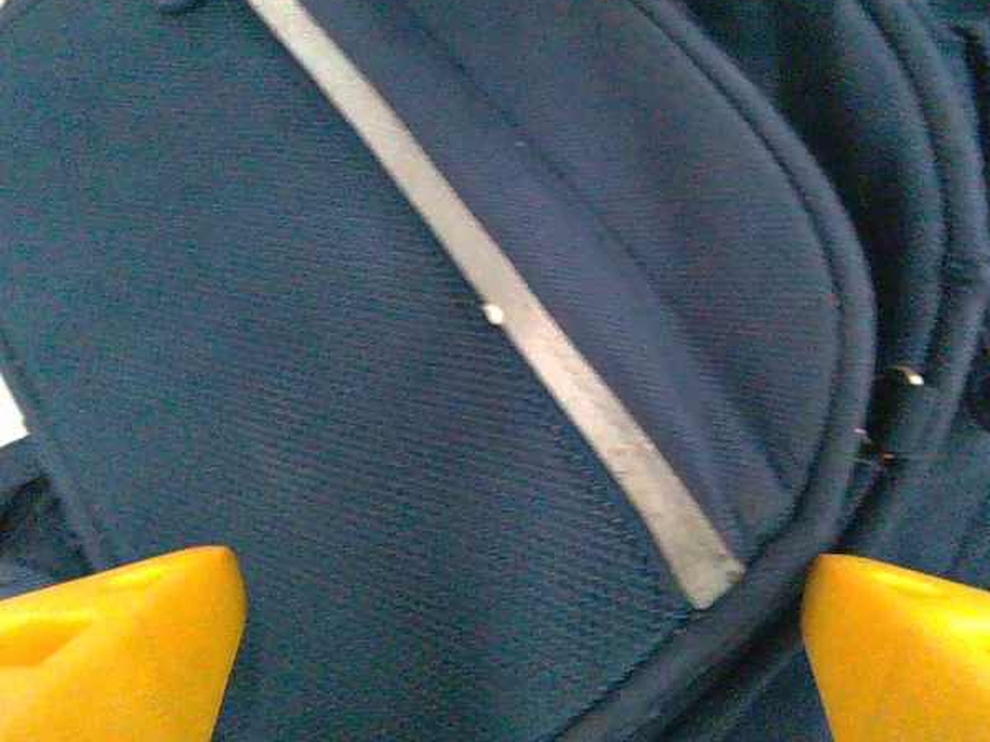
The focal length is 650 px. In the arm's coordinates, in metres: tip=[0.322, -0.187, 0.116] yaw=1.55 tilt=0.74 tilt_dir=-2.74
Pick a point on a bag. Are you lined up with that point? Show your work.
Bag: at (530, 297)
Going straight down, the gripper lands at: (538, 581)
Gap right in the picture: about -0.001 m
Gap up in the picture: about 0.045 m
Picture right, in the arm's axes = (cos(yaw), sin(yaw)) = (cos(1.55), sin(1.55)) = (0.021, 1.000)
Picture up, in the arm's axes = (-sin(yaw), cos(yaw)) = (-1.000, 0.021)
Move = gap right * picture right + gap up * picture up = -0.001 * (0.021, 1.000) + 0.045 * (-1.000, 0.021) = (-0.045, 0.000) m
Goal = tip + move = (0.322, -0.187) + (-0.045, 0.000) = (0.277, -0.187) m
Distance to move = sqrt((-0.045)^2 + 0.000^2) = 0.045 m
Lined up (within 0.02 m)? 0.045 >= 0.02, so no
